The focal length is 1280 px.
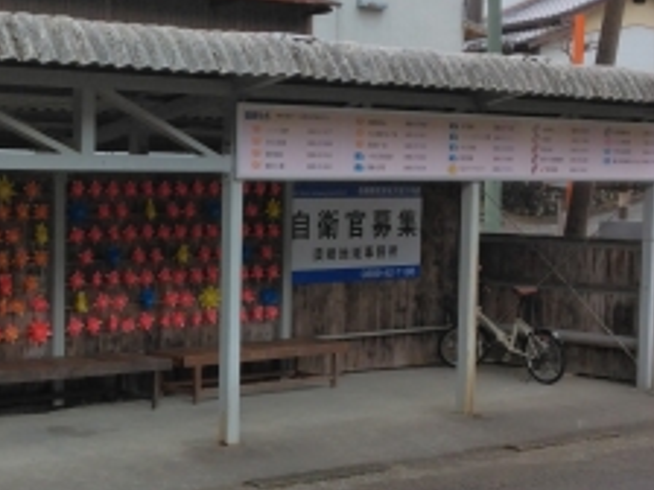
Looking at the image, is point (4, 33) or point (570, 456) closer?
point (4, 33)

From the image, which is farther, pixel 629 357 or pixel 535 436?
pixel 629 357

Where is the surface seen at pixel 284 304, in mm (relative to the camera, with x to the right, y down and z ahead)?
(-421, 582, 12576)

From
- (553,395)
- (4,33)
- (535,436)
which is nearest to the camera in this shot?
(4,33)

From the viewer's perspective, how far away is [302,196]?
41.5 ft

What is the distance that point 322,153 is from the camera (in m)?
9.87

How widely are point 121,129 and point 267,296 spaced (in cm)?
249

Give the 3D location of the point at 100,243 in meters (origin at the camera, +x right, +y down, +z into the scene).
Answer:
(-1.98, -0.01, 11.12)

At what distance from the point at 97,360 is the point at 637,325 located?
567cm

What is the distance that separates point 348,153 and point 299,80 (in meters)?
1.09

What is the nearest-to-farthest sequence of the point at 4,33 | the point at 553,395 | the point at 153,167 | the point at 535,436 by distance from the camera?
the point at 4,33 → the point at 153,167 → the point at 535,436 → the point at 553,395

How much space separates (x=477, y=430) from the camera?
1091 cm

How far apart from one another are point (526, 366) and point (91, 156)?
6673mm

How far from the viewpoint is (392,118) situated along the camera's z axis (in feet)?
34.1

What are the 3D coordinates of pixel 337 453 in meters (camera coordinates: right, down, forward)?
(0.06, 1.55, 9.69)

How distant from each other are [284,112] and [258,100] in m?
0.28

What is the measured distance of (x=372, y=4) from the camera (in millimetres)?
24330

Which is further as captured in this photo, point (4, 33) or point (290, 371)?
point (290, 371)

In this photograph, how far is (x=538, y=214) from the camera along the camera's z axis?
110 ft

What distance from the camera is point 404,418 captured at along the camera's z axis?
36.5 ft

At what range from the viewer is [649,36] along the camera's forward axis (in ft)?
127

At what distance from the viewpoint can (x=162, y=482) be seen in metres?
8.45

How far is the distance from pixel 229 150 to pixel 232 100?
1.17 feet
